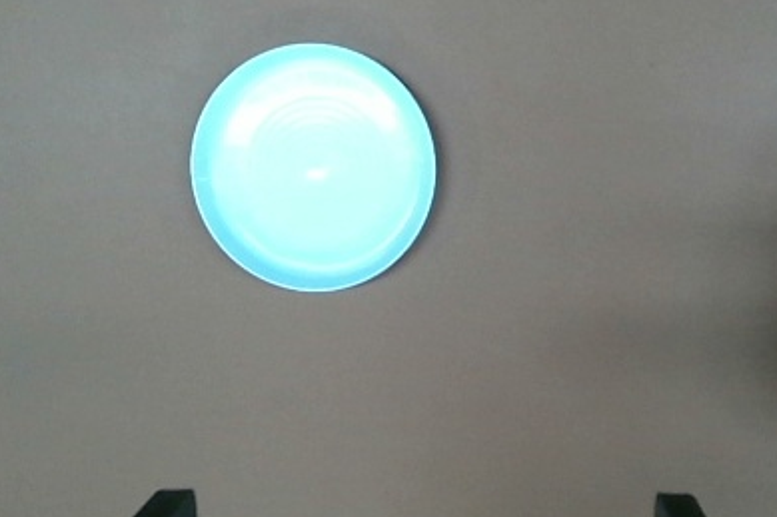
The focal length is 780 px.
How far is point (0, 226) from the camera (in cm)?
60.8
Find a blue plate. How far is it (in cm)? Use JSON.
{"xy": [314, 156], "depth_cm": 58.7}
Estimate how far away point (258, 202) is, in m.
0.593
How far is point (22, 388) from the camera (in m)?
0.625
